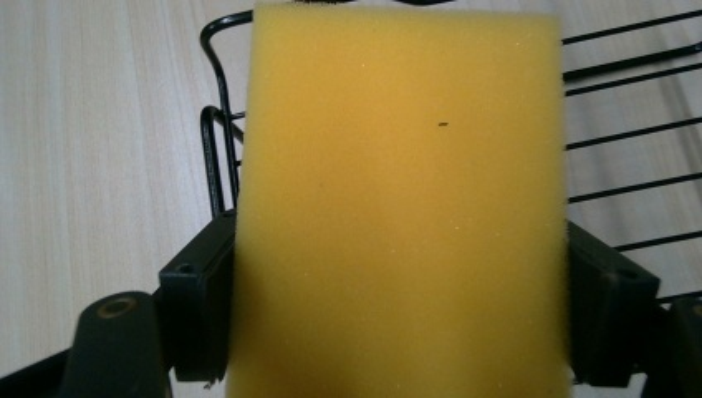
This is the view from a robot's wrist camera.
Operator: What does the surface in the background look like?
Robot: Pale, with a light wood grain.
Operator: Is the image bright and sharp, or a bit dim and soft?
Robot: A bit dim and soft.
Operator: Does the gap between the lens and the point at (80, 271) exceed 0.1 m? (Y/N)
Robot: Y
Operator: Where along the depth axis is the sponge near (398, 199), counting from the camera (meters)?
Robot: 0.070 m
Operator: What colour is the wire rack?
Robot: The wire rack is black.
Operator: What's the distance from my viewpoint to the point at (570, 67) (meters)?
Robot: 0.156 m
